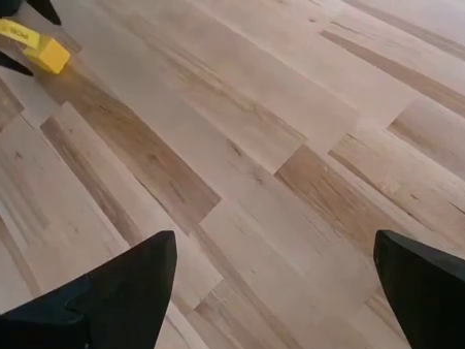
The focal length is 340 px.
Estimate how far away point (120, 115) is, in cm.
35.4
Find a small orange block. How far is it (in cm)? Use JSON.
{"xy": [50, 56], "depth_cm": 38.7}
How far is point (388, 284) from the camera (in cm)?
9.8
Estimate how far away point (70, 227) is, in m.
0.32
